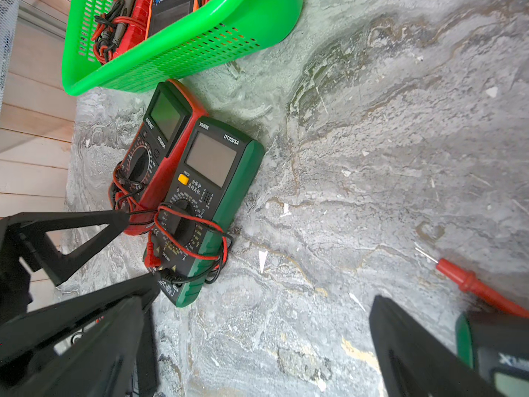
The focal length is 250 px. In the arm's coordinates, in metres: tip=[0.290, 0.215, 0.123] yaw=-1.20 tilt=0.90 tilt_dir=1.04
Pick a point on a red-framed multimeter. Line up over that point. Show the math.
Red-framed multimeter: at (143, 174)
Going straight down, the gripper lands at: (353, 271)
Offset right in the image ≈ -0.240 m
Offset up in the image ≈ 0.088 m
Image right, in the arm's axes = (cos(yaw), sin(yaw)) = (cos(-1.20), sin(-1.20)) = (0.362, -0.932)
Image up, in the arm's axes = (-sin(yaw), cos(yaw)) = (0.932, 0.362)
Move = offset right × image right + offset up × image up = -0.240 × (0.362, -0.932) + 0.088 × (0.932, 0.362) = (-0.005, 0.256) m
Goal = tip + move = (0.290, 0.215) + (-0.005, 0.256) = (0.285, 0.471) m
Distance to move = √((-0.005)² + 0.256²) = 0.256 m
Lined up before the move (within 0.02 m)? 0.256 ≥ 0.02, so no
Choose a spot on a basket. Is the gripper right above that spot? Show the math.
Basket: at (248, 17)
Going straight down, the gripper lands at: (353, 271)
Offset right in the image ≈ -0.049 m
Offset up in the image ≈ 0.182 m
Image right, in the arm's axes = (cos(yaw), sin(yaw)) = (cos(-1.20), sin(-1.20)) = (0.362, -0.932)
Image up, in the arm's axes = (-sin(yaw), cos(yaw)) = (0.932, 0.362)
Move = offset right × image right + offset up × image up = -0.049 × (0.362, -0.932) + 0.182 × (0.932, 0.362) = (0.152, 0.112) m
Goal = tip + move = (0.290, 0.215) + (0.152, 0.112) = (0.442, 0.327) m
Distance to move = √(0.152² + 0.112²) = 0.189 m
Lined up (within 0.02 m)? 0.189 ≥ 0.02, so no
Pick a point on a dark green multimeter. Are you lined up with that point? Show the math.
Dark green multimeter: at (221, 159)
Going straight down, the gripper lands at: (353, 271)
Offset right in the image ≈ -0.110 m
Offset up in the image ≈ 0.089 m
Image right, in the arm's axes = (cos(yaw), sin(yaw)) = (cos(-1.20), sin(-1.20)) = (0.362, -0.932)
Image up, in the arm's axes = (-sin(yaw), cos(yaw)) = (0.932, 0.362)
Move = offset right × image right + offset up × image up = -0.110 × (0.362, -0.932) + 0.089 × (0.932, 0.362) = (0.043, 0.135) m
Goal = tip + move = (0.290, 0.215) + (0.043, 0.135) = (0.333, 0.350) m
Distance to move = √(0.043² + 0.135²) = 0.142 m
Lined up (within 0.02 m)? 0.142 ≥ 0.02, so no
